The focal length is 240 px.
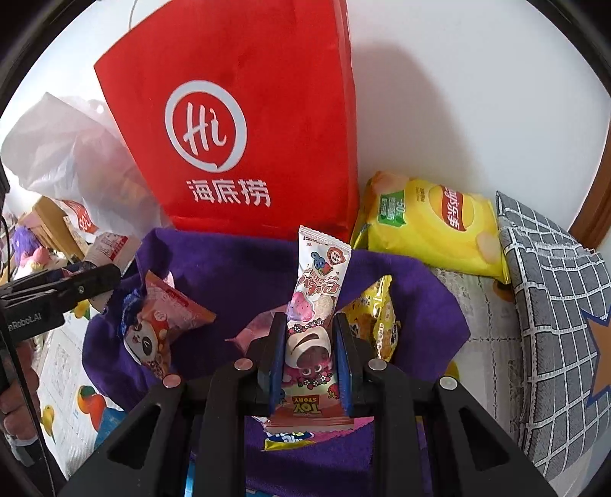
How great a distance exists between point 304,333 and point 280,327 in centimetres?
1.1

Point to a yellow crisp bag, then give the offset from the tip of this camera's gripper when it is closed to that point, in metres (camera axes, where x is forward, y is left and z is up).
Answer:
(432,225), offset (0.080, -0.119, 0.071)

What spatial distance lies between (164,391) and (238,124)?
0.16 metres

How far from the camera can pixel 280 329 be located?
0.10 metres

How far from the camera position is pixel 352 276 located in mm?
213

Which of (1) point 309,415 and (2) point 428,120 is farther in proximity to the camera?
(2) point 428,120

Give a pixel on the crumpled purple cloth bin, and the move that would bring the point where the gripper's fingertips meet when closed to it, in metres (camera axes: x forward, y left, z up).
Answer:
(237, 275), offset (0.114, 0.079, 0.021)

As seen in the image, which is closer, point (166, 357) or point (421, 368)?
point (421, 368)

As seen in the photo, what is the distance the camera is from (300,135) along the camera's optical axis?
13.9 centimetres

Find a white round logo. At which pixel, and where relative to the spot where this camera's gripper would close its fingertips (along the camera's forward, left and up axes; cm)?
(244,126), offset (1.3, 4.8, 13.1)

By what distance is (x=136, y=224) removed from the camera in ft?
0.84

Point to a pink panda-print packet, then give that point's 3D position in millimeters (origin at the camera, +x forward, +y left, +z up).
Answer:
(160, 328), at (161, 125, -57)

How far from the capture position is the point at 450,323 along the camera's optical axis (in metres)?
0.16

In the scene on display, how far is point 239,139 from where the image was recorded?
0.497ft

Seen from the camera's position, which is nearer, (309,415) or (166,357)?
(309,415)

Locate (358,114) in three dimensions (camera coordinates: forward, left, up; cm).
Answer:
(23.0, -5.5, 16.8)

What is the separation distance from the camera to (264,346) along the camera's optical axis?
0.283ft

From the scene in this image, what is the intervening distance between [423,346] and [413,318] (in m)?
0.02

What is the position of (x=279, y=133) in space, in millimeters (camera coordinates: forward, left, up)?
(141, 21, 85)

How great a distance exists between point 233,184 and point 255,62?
0.354 ft

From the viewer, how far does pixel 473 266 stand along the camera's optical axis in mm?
200

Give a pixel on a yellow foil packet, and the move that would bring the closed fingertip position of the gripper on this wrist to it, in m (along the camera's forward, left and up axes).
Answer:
(377, 325), offset (0.002, -0.039, -0.002)

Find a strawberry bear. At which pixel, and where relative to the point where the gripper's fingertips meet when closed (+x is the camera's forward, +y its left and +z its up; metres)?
(317, 306), offset (-0.020, -0.002, 0.015)
